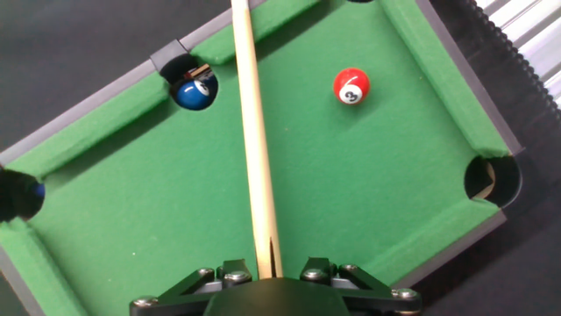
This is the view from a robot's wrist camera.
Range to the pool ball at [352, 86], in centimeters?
26.6cm
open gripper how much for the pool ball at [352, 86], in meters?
0.023m
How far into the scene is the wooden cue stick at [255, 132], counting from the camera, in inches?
10.3in
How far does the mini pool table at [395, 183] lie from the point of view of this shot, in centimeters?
29.0cm
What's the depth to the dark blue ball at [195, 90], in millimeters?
289mm
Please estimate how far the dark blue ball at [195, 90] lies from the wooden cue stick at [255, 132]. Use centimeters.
6.2cm
